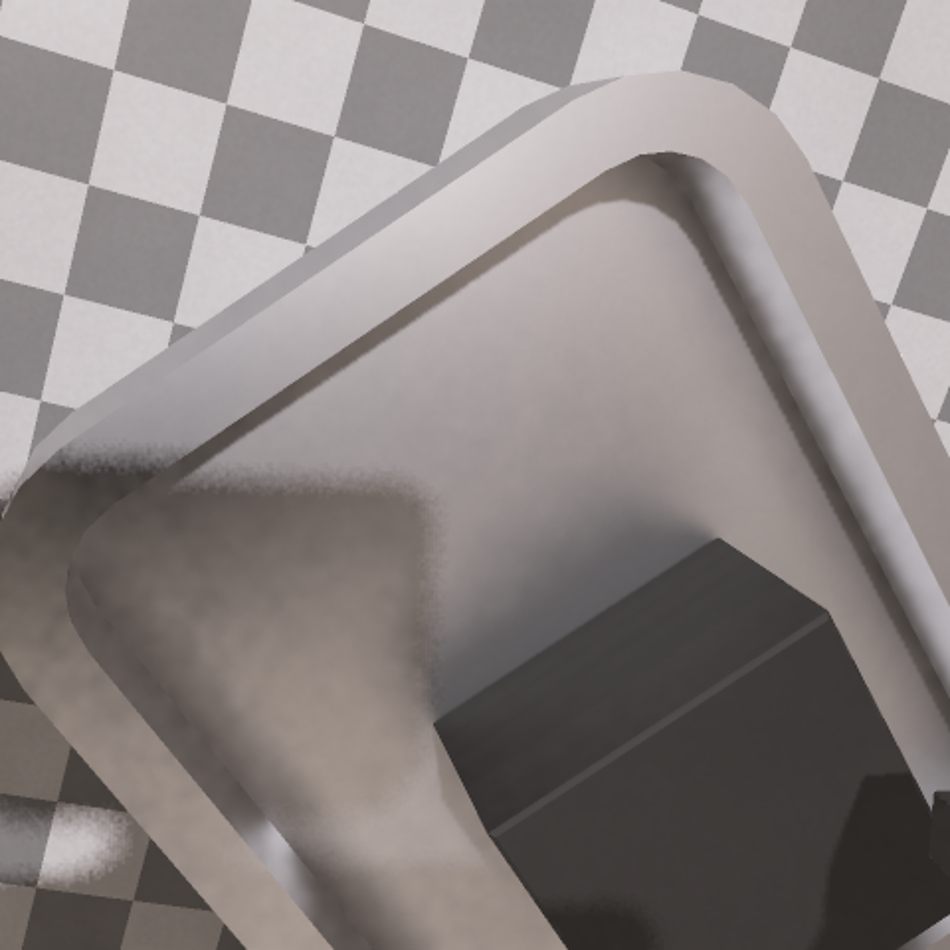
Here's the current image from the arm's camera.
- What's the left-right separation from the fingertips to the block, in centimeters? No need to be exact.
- 3 centimeters right
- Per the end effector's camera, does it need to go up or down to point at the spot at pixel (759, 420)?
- up
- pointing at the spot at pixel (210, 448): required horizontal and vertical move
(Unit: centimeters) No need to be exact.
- 2 centimeters left, 3 centimeters up
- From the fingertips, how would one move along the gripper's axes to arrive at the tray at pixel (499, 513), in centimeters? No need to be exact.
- 2 centimeters right, 2 centimeters up, 3 centimeters forward
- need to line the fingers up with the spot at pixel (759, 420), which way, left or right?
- right
